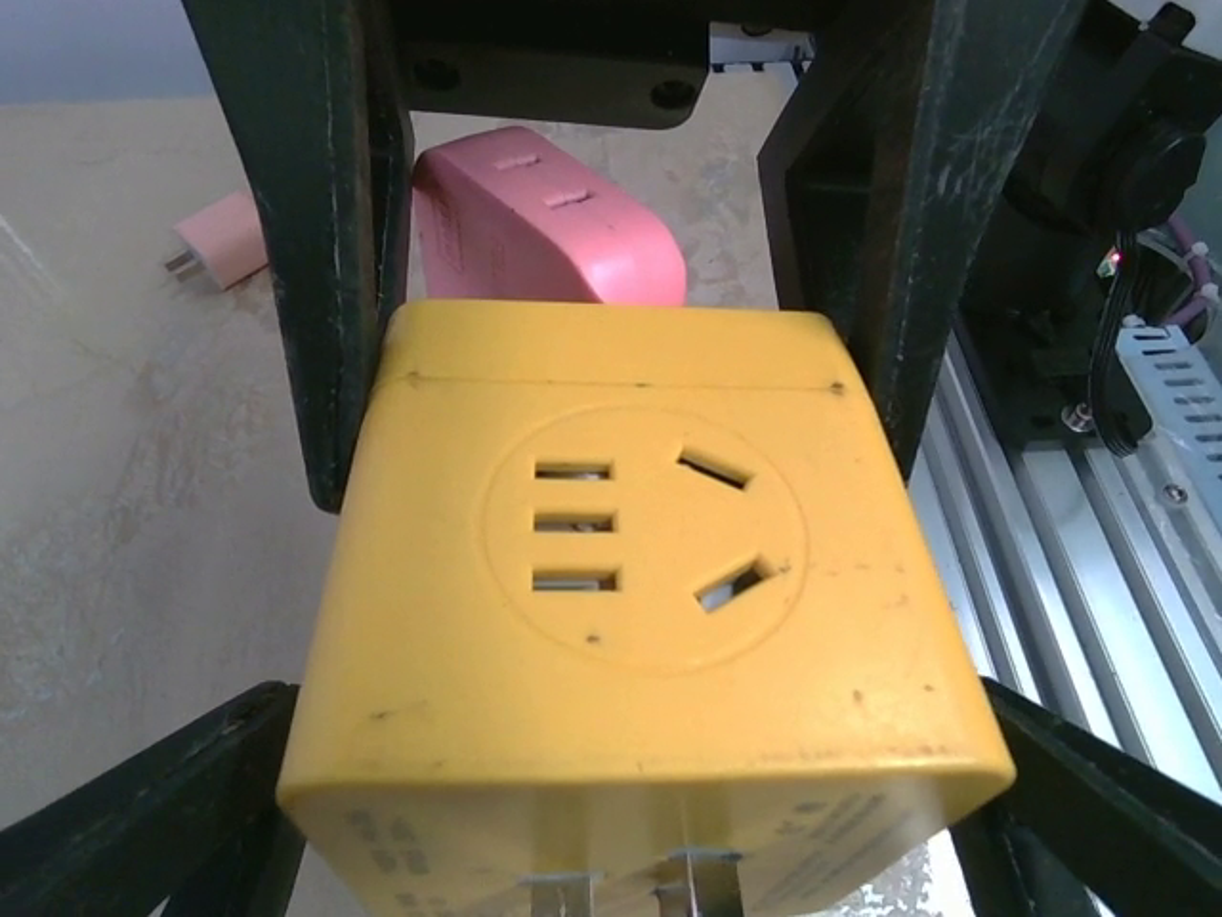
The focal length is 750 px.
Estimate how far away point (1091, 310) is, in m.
0.37
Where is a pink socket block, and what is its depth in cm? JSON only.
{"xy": [516, 220], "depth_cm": 10.3}
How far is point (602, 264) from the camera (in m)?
0.10
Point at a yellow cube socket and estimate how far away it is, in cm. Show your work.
Pixel: (638, 629)
Edge pixels: (323, 609), (948, 609)
Size in the image = 948 - 323 = 625 px
Actual size ≈ 5.6 cm
Distance = focal length * actual size / size in the image = 750 * 5.6 / 625 = 6.7 cm
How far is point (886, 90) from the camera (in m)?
0.09
